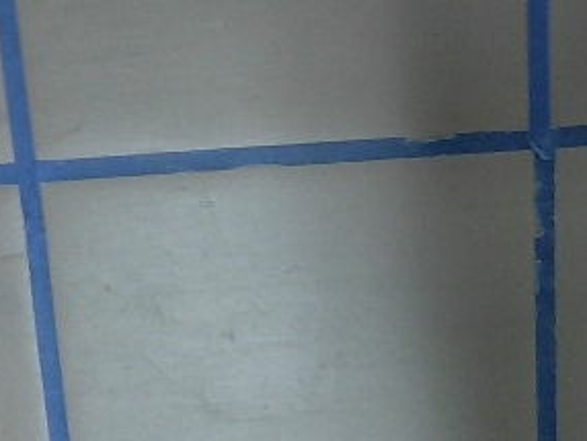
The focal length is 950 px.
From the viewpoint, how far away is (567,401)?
0.46 meters

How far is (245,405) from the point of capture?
0.47m

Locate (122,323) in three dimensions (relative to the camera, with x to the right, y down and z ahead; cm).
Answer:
(-8.2, 5.0, 46.4)

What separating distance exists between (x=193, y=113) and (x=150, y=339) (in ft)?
0.36

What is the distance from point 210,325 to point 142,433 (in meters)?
0.07

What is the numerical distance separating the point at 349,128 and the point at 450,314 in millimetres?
102

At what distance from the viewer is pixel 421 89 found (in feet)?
1.43

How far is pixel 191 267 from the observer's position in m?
0.46

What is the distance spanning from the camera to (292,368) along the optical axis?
0.46 metres

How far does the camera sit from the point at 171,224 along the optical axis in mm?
454

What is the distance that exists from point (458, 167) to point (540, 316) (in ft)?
0.27

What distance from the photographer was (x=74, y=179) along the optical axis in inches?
17.84

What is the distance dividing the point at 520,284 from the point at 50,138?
231 millimetres

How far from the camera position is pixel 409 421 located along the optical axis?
46.4 centimetres

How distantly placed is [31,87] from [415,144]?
0.18 m

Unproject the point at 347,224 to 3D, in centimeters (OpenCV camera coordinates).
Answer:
(2.6, 0.2, 44.9)

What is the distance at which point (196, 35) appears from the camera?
43.9 centimetres

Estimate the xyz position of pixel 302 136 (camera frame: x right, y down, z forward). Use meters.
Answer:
(0.004, -0.039, 0.444)
